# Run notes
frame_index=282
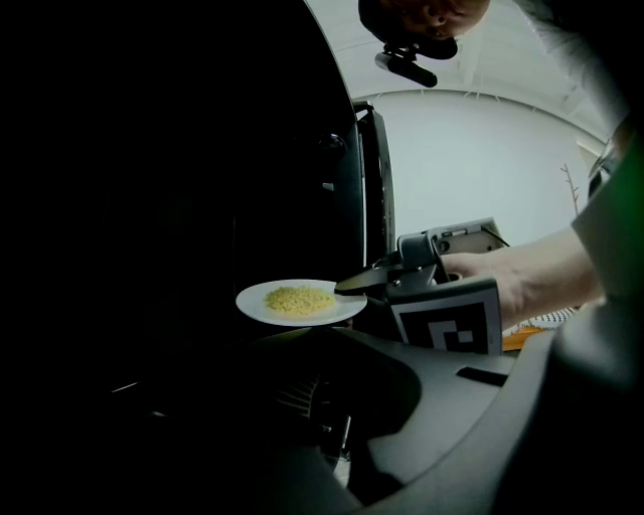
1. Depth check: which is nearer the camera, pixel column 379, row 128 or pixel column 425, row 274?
pixel column 425, row 274
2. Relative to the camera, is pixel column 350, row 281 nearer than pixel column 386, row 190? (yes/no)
yes
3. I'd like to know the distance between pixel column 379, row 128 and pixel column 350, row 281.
30.3 cm
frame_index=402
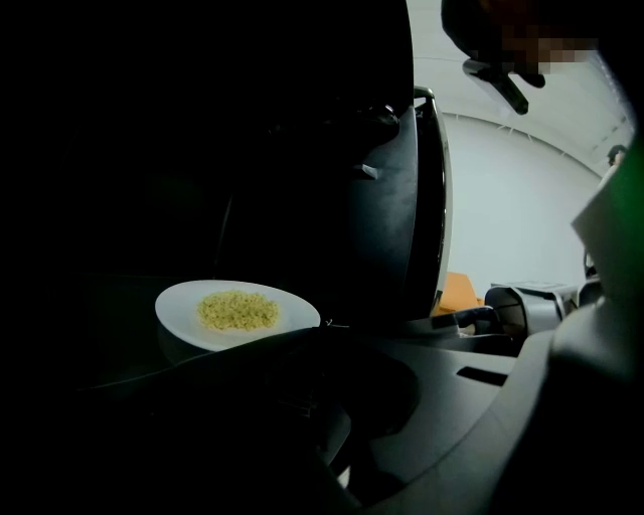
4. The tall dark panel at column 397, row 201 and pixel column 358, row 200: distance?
4.6 cm
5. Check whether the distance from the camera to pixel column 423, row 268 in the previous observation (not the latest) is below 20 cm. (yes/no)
yes
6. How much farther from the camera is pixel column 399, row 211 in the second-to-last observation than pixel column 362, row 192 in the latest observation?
9.6 cm
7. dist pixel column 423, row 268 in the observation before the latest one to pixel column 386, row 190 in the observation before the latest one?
20.1 cm
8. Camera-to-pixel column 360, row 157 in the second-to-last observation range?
24.5 cm
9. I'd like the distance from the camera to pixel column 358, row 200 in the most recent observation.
17.3 cm
